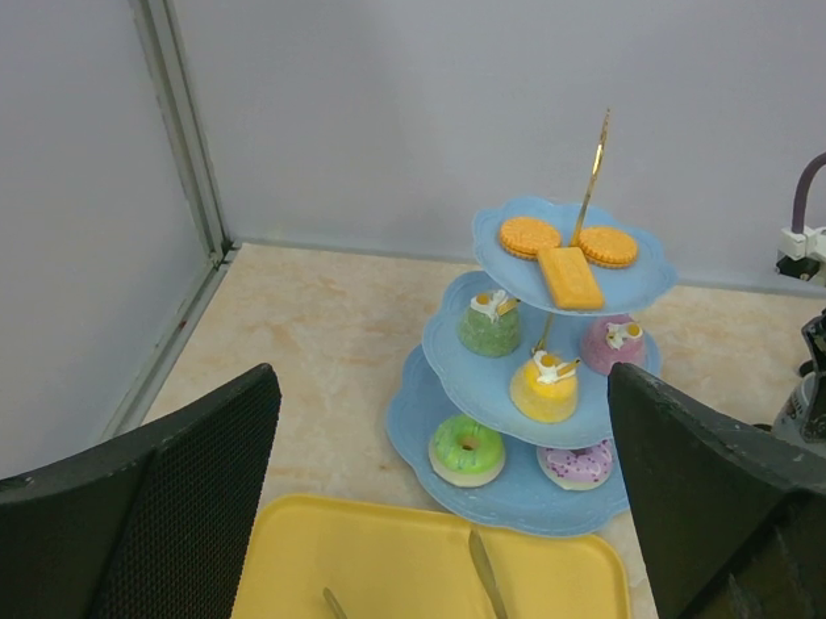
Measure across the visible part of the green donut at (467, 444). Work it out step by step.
True size ≈ 6.5 cm
Edges: (434, 436), (499, 470)
Apparent size = √((499 - 434)² + (470 - 436)²) = 73 px
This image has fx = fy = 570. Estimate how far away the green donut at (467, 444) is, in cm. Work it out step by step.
Distance = focal length · true size / apparent size = 570 · 6.5 / 73 = 50.8 cm
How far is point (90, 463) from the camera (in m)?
0.084
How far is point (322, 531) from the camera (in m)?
0.474
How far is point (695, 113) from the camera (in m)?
0.631
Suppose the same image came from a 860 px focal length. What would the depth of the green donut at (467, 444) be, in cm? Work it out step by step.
Distance = focal length · true size / apparent size = 860 · 6.5 / 73 = 76.6 cm
